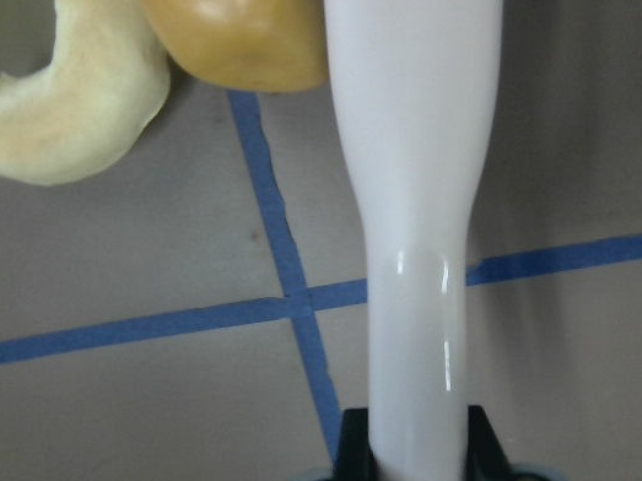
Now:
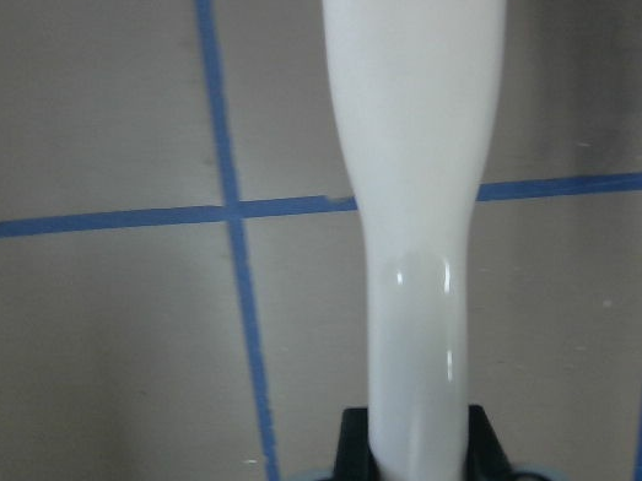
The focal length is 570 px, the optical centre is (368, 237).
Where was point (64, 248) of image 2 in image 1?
[67, 372]
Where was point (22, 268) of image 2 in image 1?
[15, 402]
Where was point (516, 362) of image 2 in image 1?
out of view
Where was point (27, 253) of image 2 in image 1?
[19, 382]
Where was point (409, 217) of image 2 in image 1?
moved
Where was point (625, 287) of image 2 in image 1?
out of view
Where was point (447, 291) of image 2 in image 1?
moved
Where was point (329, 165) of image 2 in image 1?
hidden
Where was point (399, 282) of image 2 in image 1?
moved
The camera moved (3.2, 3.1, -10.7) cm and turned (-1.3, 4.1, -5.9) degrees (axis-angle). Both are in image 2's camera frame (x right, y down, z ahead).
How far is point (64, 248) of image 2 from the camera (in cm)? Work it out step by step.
In image 1: (67, 372)
Lens distortion: small
With the camera's turn undone = (67, 372) rotated by (1.3, -4.1, 5.9) degrees = (2, 329)
Shift in y = 329 - 248 = 81 px
Pixels from centre = 329 - 237 = 92 px
Depth = (focal length · move down - pixels from centre · move ahead) / shift = (570 · 3.1 - 92 · (-10.7)) / 81 = (1767 - (-984.4)) / 81 = 2751.4 / 81 = 34.0 cm
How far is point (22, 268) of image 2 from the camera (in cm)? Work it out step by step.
In image 1: (15, 402)
Lens distortion: small
With the camera's turn undone = (15, 402) rotated by (1.3, -4.1, 5.9) degrees = (-57, 355)
Shift in y = 355 - 268 = 87 px
Pixels from centre = 355 - 237 = 118 px
Depth = (focal length · move down - pixels from centre · move ahead) / shift = (570 · 3.1 - 118 · (-10.7)) / 87 = (1767 - (-1262.6)) / 87 = 3029.6 / 87 = 34.8 cm
